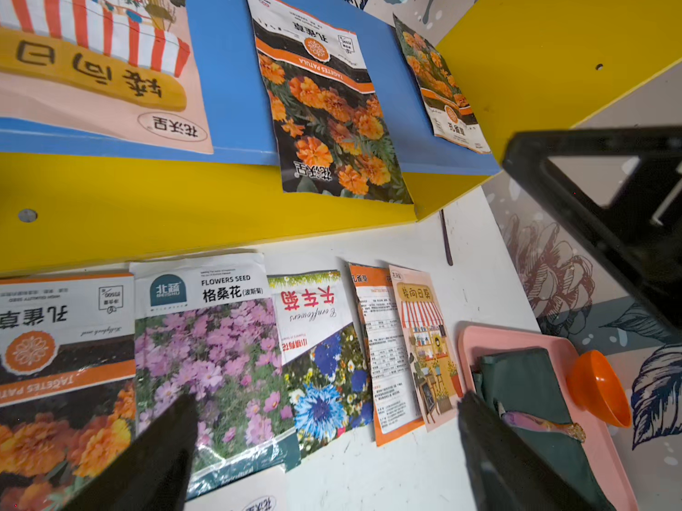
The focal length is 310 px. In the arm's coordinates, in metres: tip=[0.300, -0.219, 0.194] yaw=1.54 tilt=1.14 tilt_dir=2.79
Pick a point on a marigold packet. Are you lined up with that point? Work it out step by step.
Marigold packet: at (14, 365)
Spot straight below the gripper: (184, 427)
Gap right in the picture ≈ -0.104 m
Gap up in the picture ≈ 0.028 m
Picture right, in the arm's axes = (cos(yaw), sin(yaw)) = (cos(1.54), sin(1.54)) = (0.031, 1.000)
Picture up, in the arm's axes = (-sin(yaw), cos(yaw)) = (-1.000, 0.031)
Move = gap right · picture right + gap up · picture up = -0.104 · (0.031, 1.000) + 0.028 · (-1.000, 0.031) = (-0.031, -0.103) m
New position = tip + move = (0.300, -0.219) + (-0.031, -0.103) = (0.269, -0.322) m
Length of the move = √((-0.031)² + (-0.103)²) = 0.108 m
Lined up (within 0.02 m)? 0.108 ≥ 0.02, so no
